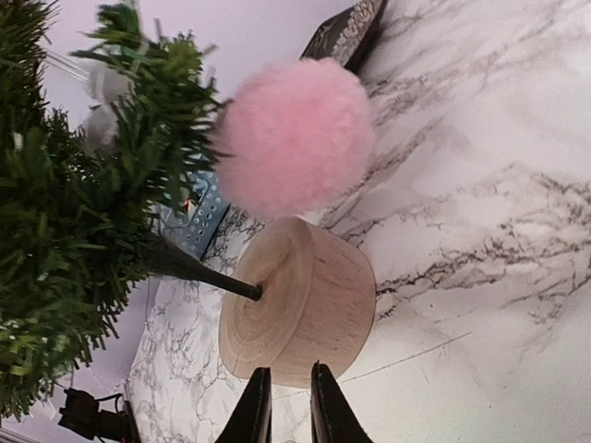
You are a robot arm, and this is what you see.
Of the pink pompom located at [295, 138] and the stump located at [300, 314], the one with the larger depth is the stump.
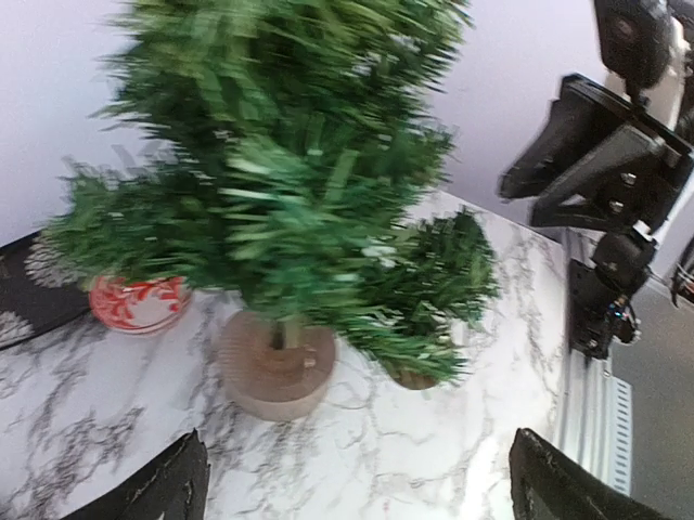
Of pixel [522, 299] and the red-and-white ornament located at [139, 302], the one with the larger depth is pixel [522, 299].
